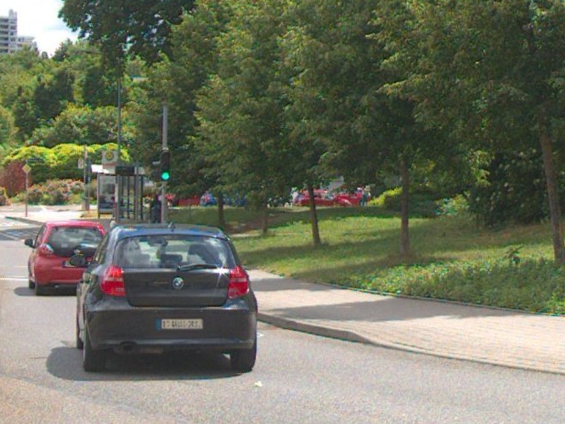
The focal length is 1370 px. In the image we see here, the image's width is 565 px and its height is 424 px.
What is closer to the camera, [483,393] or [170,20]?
[483,393]

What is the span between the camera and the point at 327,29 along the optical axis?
32.1m

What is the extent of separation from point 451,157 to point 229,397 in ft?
65.3

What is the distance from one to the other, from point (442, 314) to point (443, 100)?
34.2 ft

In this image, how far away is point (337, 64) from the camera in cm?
3084

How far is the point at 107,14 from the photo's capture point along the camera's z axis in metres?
66.1

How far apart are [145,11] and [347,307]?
46.7 metres

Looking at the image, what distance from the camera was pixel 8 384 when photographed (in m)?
12.9

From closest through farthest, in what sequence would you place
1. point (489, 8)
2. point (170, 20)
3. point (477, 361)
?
point (477, 361)
point (489, 8)
point (170, 20)

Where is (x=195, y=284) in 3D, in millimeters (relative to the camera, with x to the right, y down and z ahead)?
(-803, 638, 12846)

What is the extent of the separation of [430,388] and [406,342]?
4.17 meters

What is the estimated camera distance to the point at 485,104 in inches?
983

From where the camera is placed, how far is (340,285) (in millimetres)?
28686

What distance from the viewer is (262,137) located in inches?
1549

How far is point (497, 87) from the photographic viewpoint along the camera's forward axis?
22724mm

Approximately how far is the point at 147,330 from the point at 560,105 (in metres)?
11.9

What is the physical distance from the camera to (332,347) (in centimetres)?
1678

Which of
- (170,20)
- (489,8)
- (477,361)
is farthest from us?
(170,20)

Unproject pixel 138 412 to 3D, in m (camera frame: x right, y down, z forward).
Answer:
(-1.12, 1.50, 10.89)

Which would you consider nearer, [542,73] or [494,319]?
[494,319]

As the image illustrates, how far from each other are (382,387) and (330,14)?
2029 centimetres

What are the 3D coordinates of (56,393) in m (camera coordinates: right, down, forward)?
(-1.97, 1.52, 12.19)

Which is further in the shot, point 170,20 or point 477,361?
point 170,20
